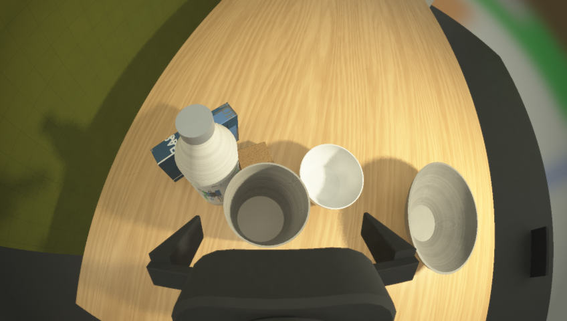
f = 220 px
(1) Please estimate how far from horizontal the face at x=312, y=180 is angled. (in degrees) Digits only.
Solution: 0
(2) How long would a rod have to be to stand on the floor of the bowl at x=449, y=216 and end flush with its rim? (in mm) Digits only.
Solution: 68
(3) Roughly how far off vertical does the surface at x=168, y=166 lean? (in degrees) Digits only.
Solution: 0
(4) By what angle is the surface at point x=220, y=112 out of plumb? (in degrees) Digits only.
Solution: 90
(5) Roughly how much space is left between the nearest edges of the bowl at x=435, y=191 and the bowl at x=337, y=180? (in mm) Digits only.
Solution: 71
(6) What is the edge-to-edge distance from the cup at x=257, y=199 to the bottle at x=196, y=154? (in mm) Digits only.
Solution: 7
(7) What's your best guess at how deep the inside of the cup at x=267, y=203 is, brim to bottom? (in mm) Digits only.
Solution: 117
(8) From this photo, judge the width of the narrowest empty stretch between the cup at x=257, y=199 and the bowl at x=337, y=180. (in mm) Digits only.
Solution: 26
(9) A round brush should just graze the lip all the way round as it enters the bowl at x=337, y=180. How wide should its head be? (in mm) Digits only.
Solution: 94
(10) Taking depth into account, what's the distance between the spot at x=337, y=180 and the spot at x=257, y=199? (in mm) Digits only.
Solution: 130
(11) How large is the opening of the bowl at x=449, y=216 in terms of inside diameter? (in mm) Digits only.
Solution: 181
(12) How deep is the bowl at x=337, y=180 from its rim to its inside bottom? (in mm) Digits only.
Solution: 40
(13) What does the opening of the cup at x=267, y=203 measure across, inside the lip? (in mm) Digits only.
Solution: 78
